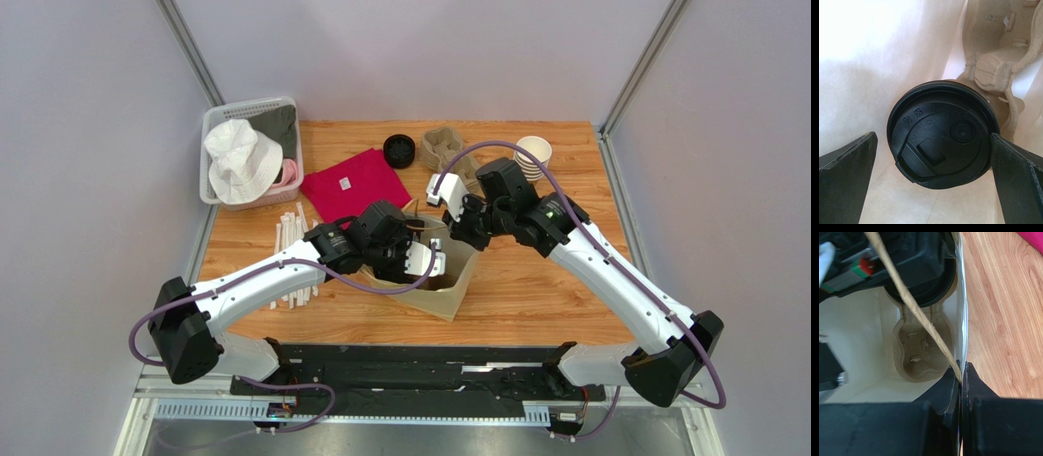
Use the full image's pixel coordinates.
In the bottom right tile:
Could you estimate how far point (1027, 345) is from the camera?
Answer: About 372 mm.
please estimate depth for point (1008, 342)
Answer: About 373 mm.
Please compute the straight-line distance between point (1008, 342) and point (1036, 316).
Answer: About 77 mm.
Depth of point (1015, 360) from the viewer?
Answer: About 376 mm.
